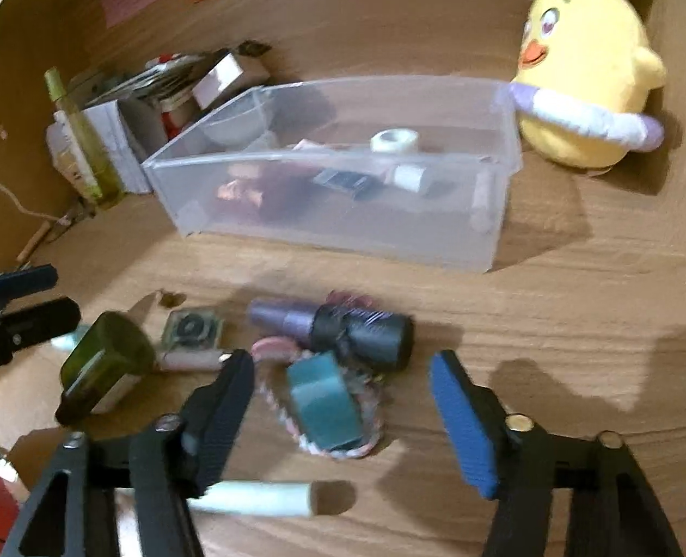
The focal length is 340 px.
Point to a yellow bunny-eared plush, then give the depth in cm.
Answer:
(586, 80), 16.3 cm

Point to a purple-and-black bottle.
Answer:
[347,330]

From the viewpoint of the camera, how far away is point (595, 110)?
159mm

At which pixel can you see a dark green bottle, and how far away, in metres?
(101,369), 0.138 metres

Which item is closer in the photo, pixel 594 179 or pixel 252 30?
pixel 594 179

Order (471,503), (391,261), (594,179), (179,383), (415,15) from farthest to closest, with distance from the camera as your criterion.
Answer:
(415,15)
(594,179)
(391,261)
(179,383)
(471,503)

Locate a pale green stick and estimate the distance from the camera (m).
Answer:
[260,499], 0.110 m

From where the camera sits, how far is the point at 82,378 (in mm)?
136

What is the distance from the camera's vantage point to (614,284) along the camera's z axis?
160 mm

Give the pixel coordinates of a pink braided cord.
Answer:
(350, 453)

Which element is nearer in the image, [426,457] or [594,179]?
[426,457]

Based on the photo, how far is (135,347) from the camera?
0.512 feet

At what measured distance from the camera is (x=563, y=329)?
151 millimetres

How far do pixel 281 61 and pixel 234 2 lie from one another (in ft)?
0.358

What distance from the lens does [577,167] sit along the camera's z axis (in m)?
0.248

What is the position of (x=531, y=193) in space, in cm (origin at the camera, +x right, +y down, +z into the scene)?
(15.1, -6.7, 23.2)

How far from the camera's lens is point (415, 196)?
166 millimetres

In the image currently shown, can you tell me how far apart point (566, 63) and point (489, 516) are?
285 mm

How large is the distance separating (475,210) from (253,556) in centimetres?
19.3

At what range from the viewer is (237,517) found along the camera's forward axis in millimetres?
116

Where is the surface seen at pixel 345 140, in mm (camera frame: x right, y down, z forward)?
(3, -141, 325)

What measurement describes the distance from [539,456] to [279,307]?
0.456ft

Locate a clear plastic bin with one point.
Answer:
[336,216]
